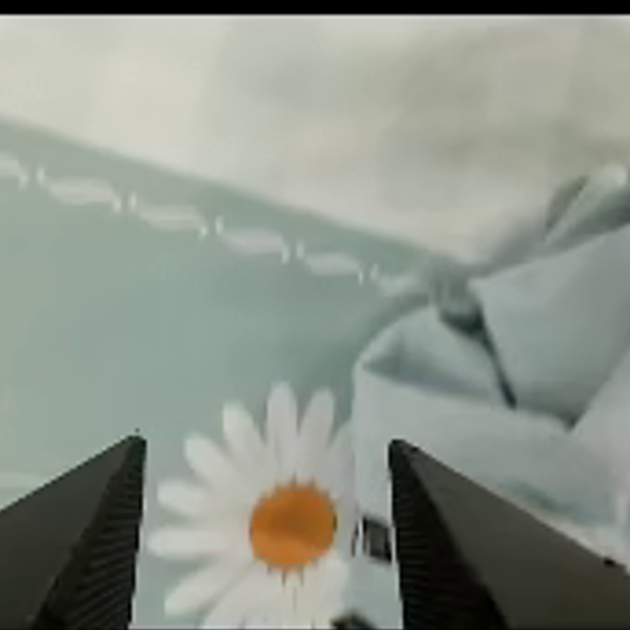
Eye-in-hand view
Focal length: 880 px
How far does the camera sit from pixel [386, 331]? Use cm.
Roughly 37.4 cm from the viewpoint.
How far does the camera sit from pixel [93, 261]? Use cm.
Roughly 32.9 cm from the viewpoint.
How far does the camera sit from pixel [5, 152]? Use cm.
Roughly 31.8 cm from the viewpoint.
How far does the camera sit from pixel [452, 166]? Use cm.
Roughly 38.6 cm from the viewpoint.
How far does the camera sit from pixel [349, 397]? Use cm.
Roughly 36.8 cm from the viewpoint.
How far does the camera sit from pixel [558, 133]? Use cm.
Roughly 40.5 cm from the viewpoint.
